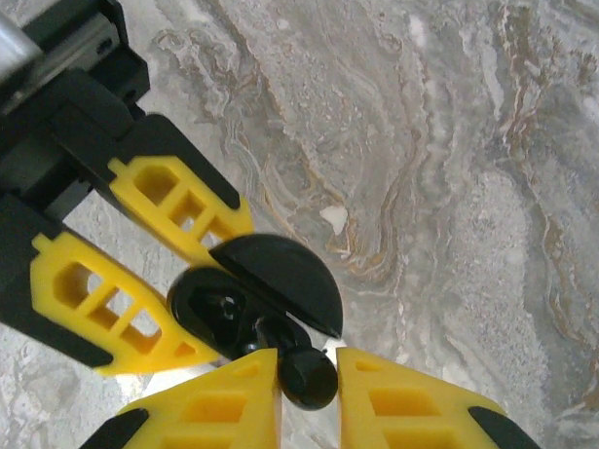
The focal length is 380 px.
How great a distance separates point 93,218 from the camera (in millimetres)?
284

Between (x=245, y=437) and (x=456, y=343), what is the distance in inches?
8.82

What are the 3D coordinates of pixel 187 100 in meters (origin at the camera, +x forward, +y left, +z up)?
(0.308, 0.091, 0.100)

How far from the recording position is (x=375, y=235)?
0.269 meters

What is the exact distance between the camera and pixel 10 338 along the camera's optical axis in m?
0.263

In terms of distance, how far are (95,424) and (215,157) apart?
19.8 centimetres

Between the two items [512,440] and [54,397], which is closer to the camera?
[512,440]

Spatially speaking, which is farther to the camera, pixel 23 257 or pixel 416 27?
pixel 416 27

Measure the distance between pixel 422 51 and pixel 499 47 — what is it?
0.208 ft

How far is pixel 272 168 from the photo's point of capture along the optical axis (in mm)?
288

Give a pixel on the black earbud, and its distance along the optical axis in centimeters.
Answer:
[305,377], 8.8 centimeters

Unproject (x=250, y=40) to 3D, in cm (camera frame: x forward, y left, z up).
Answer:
(32.2, 4.1, 15.7)

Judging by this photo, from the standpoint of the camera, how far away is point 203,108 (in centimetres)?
30.6

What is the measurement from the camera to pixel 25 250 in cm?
10.2

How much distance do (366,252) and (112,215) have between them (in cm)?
18.9

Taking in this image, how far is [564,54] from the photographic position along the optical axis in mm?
303

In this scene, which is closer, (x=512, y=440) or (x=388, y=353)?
(x=512, y=440)

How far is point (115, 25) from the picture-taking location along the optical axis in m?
0.127
